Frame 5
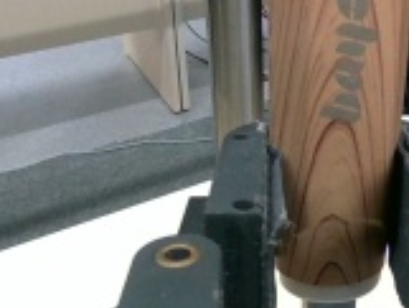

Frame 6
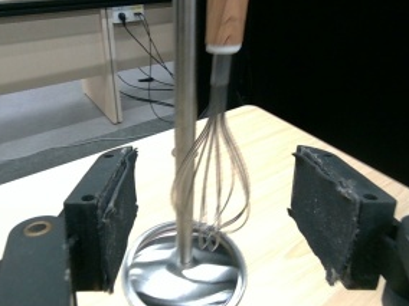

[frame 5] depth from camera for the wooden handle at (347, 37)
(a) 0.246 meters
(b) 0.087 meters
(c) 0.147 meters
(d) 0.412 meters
b
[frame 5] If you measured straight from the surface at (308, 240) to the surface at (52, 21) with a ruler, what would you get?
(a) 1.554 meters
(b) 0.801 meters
a
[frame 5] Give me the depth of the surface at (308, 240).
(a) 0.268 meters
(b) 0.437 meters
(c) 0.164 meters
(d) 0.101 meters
d
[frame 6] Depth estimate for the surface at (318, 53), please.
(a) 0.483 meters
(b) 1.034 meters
b
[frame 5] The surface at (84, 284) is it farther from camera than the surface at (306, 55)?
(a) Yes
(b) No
a
